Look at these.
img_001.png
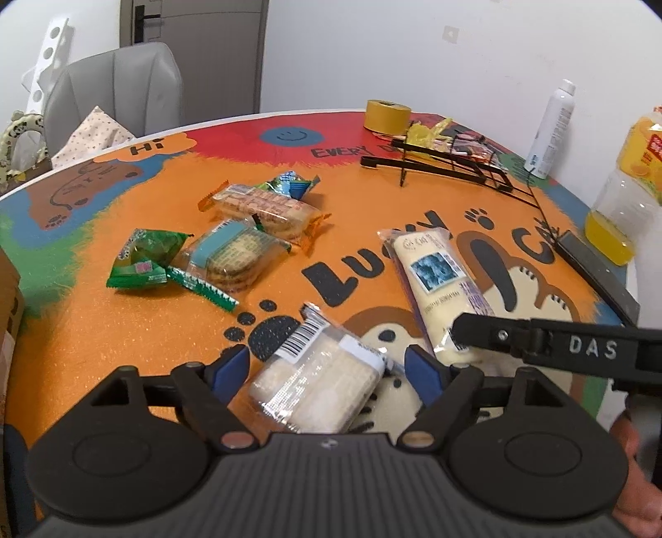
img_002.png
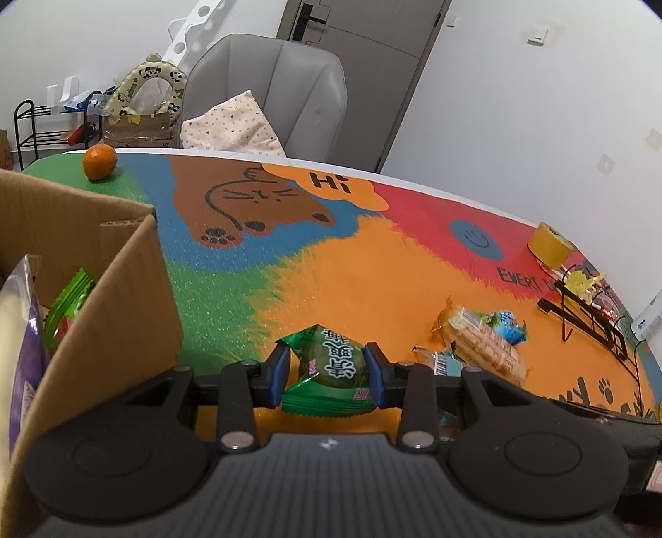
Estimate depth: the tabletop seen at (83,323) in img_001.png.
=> That's 164 millimetres.
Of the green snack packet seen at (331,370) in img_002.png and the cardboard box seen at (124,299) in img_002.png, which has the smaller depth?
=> The cardboard box is closer to the camera.
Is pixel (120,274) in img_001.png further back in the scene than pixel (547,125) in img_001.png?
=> no
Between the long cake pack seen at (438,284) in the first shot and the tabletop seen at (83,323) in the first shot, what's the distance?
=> It's about 247 millimetres.
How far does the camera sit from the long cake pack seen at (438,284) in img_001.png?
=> It's 194 millimetres away.
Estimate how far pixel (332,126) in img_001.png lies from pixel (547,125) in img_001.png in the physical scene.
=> Somewhere around 445 millimetres.
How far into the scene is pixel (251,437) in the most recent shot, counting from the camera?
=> Depth: 62 millimetres.
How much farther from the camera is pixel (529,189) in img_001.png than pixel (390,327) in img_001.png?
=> My estimate is 249 millimetres.
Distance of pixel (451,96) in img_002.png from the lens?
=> Depth: 1274 millimetres.
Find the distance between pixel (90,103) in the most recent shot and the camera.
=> That's 1004 millimetres.
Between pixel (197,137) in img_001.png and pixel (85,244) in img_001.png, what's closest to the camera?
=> Pixel (85,244) in img_001.png sits closer.
